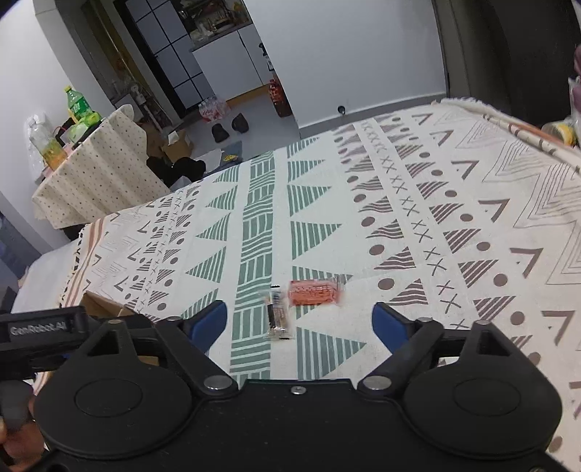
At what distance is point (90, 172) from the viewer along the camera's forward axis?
70.2 cm

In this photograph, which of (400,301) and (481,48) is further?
(481,48)

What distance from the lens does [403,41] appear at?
1.043m

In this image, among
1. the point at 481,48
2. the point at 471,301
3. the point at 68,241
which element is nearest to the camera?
the point at 471,301

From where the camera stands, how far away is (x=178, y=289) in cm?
38.8

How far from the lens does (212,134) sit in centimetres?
193.0

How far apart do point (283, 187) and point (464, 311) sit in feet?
1.113

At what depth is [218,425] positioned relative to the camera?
0.140 ft

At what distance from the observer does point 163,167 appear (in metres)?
1.400

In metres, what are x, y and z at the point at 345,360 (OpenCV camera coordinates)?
(0.046, 0.116, 0.238)

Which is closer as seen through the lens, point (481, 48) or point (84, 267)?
point (481, 48)

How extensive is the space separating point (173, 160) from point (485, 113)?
2.017m

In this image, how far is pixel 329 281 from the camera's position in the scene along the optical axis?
0.294 meters

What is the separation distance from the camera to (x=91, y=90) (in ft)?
3.880

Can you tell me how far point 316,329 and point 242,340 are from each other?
9.0 cm

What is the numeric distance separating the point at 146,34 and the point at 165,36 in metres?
0.255

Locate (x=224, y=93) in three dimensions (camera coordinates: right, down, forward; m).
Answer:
(-0.722, -1.422, 2.326)

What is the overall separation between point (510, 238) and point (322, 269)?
229 mm

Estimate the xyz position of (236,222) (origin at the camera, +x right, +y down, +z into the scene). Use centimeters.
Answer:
(-10.3, -2.7, 44.5)

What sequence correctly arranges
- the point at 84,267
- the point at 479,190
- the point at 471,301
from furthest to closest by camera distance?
the point at 84,267 > the point at 479,190 > the point at 471,301

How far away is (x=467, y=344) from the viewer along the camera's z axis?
6.7 cm

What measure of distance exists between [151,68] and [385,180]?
10.903 ft

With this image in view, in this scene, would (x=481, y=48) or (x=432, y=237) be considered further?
(x=481, y=48)
